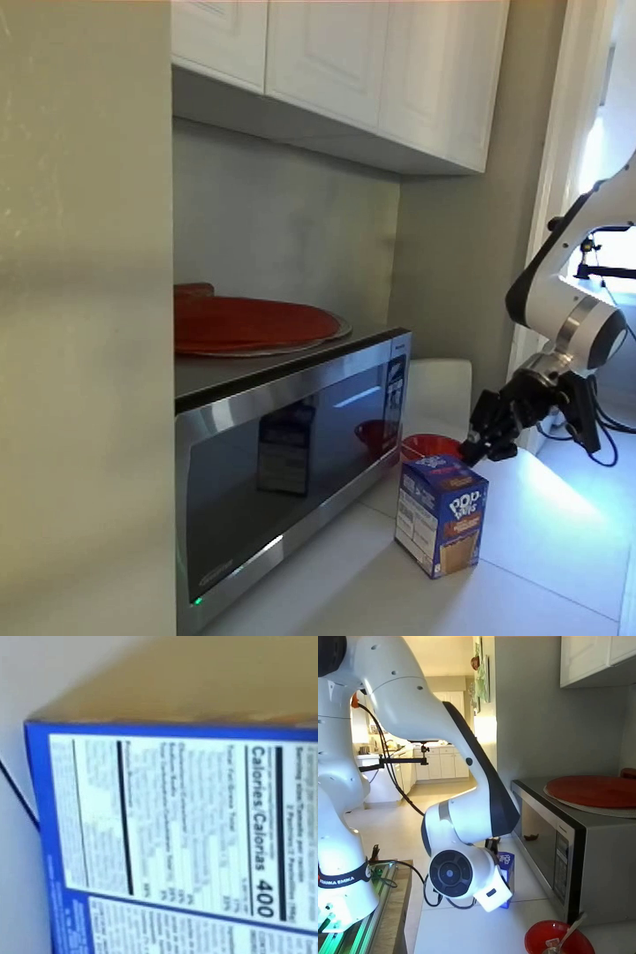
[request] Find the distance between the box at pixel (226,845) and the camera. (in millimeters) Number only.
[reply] 197
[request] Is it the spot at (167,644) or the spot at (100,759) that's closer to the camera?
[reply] spot at (100,759)
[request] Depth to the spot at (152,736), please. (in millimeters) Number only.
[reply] 208
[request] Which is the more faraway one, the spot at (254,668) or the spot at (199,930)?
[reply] spot at (254,668)
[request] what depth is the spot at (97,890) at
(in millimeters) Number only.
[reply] 235
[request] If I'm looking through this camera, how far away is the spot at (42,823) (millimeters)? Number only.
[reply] 248
